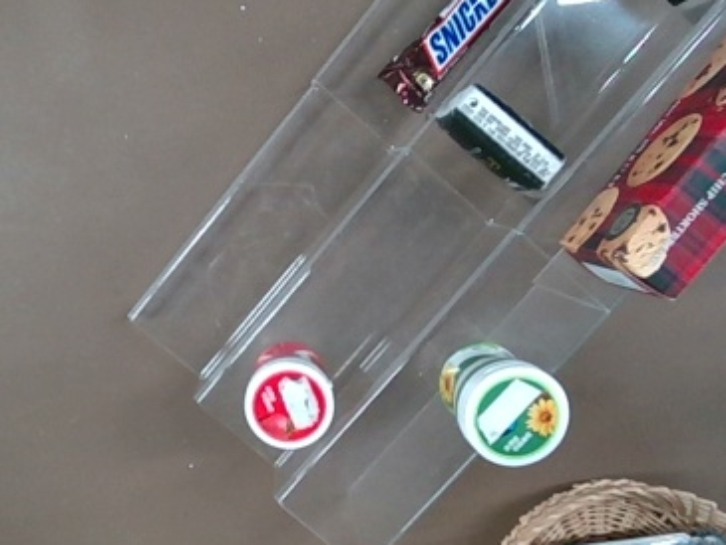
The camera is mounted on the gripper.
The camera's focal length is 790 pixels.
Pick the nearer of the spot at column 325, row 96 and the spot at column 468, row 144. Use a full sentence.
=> Looking at the spot at column 325, row 96 and the spot at column 468, row 144, what sits nearer the lens is the spot at column 468, row 144.
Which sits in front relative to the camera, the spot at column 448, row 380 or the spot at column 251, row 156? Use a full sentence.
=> Of the spot at column 251, row 156 and the spot at column 448, row 380, the one nearer the lens is the spot at column 448, row 380.
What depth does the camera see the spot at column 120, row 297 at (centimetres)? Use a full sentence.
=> From the viewpoint of this photo, the spot at column 120, row 297 is 61.0cm away.
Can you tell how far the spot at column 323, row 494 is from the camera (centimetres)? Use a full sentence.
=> The spot at column 323, row 494 appears at a camera distance of 61.0cm.
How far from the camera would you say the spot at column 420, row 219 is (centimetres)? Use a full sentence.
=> The spot at column 420, row 219 has a depth from the camera of 62.5cm.
